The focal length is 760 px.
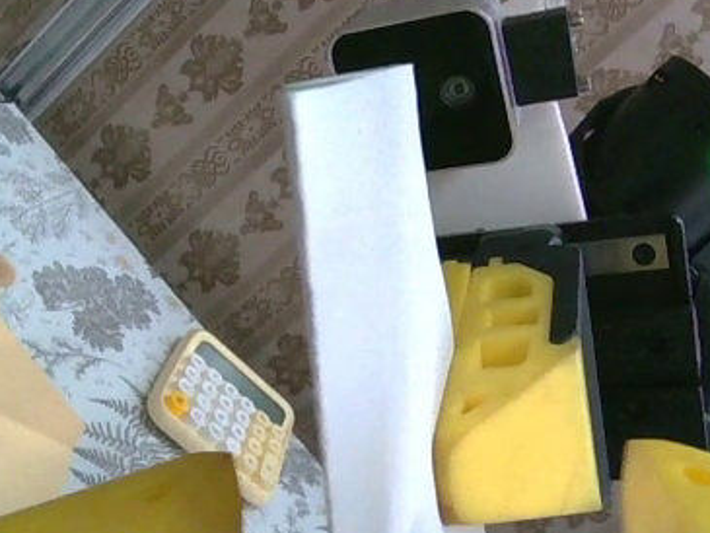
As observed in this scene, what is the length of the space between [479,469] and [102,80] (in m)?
0.749

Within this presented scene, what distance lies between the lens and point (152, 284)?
721mm

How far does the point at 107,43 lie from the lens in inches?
30.44

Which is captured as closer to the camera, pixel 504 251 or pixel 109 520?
pixel 109 520

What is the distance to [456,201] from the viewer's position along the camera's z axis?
0.204 meters

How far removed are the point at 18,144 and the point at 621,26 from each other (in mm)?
559

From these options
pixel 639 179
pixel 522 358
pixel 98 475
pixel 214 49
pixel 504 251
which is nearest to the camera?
pixel 522 358

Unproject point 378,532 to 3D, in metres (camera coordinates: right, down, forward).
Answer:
(0.003, 0.032, 0.094)

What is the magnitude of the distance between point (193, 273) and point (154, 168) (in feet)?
0.379

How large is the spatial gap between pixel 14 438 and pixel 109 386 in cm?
10.4

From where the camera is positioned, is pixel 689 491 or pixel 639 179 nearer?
pixel 689 491

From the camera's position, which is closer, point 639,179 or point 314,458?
point 639,179

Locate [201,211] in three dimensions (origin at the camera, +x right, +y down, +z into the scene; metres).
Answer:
(-0.156, -0.058, 0.789)

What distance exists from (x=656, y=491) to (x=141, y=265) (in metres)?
0.689

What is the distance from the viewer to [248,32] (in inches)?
29.09

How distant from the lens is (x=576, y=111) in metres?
0.683

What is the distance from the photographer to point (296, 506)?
2.205ft

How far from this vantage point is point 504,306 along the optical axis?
0.523 ft

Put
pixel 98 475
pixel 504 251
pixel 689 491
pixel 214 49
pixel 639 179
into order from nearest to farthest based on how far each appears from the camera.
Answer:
pixel 689 491 → pixel 504 251 → pixel 639 179 → pixel 98 475 → pixel 214 49

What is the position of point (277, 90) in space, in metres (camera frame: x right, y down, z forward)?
(-0.076, -0.174, 0.744)

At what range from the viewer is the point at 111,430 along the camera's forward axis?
0.563 meters

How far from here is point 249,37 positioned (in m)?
0.740

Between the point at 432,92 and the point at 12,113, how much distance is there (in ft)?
2.110
